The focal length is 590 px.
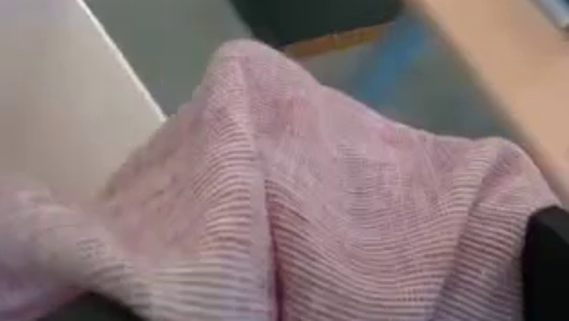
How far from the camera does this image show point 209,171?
9.0cm

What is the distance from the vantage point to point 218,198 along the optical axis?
8.5cm

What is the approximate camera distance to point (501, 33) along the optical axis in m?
1.001

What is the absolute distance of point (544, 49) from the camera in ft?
3.417

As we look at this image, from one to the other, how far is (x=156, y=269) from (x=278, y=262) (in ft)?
0.074

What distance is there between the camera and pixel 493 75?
0.906 metres

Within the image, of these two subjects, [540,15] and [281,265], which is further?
[540,15]

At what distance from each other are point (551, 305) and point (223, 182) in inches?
1.96

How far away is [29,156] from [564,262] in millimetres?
438

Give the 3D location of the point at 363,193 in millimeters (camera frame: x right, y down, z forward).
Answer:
(14, 6, 102)

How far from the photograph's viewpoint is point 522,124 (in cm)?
85.9

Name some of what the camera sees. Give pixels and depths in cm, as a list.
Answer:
- pink garment [339, 285]: 8.8 cm

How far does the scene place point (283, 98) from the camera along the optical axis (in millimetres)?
113

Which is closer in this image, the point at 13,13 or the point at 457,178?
the point at 457,178

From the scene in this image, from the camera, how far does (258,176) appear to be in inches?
3.54

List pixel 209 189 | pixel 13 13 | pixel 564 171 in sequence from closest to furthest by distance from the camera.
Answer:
pixel 209 189 → pixel 13 13 → pixel 564 171

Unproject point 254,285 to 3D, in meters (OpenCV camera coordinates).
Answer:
(-0.004, 0.016, 0.078)

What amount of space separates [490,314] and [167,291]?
5.6 centimetres
